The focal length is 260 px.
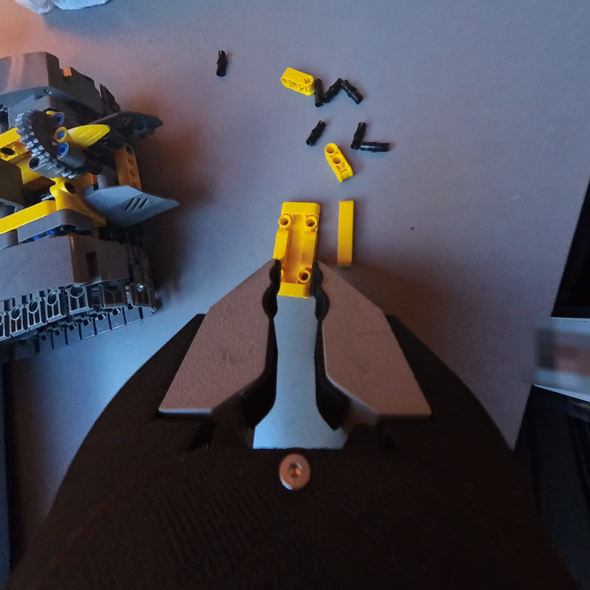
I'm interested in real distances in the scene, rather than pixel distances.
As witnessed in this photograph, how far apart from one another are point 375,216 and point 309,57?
0.123 meters

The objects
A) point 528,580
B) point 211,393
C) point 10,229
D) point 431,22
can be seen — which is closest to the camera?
point 528,580

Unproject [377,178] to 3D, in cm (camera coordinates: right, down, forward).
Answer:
(5.0, -7.1, 15.6)

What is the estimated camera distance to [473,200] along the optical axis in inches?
5.65

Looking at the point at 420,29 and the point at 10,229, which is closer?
the point at 10,229

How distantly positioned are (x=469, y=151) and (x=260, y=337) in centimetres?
15.8

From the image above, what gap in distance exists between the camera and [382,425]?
0.207 feet

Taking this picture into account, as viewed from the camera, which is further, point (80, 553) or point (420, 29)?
point (420, 29)

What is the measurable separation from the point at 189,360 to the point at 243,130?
16.7cm

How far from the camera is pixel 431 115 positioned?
153 millimetres

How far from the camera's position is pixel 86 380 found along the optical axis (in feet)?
0.598

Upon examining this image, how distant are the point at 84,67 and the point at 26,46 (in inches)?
3.03

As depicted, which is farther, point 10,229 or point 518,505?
point 10,229

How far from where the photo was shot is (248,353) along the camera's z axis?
80 mm

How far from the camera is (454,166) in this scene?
14.7cm

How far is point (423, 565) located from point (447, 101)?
204mm

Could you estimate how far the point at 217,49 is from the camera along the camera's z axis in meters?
0.190

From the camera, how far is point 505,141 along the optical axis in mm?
143

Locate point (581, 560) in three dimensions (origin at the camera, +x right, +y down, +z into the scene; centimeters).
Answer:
(19.6, 18.2, 18.2)

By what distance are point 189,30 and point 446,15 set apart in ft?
0.597

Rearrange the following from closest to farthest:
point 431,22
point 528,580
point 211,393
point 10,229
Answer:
point 528,580
point 211,393
point 10,229
point 431,22

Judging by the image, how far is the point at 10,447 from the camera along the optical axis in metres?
0.188

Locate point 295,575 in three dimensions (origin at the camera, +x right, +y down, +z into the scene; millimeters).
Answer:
(0, 41, 40)
